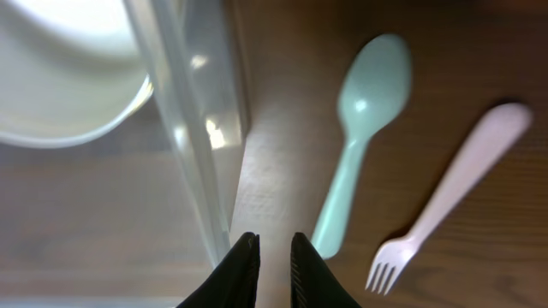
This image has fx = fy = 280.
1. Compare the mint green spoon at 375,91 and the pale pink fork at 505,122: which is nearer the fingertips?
the mint green spoon
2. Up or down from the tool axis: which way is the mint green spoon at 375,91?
up
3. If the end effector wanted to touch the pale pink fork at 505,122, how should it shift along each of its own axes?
right 125 mm, up 25 mm, forward 70 mm
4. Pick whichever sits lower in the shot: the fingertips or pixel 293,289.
pixel 293,289
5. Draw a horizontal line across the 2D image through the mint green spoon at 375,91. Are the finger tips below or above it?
below
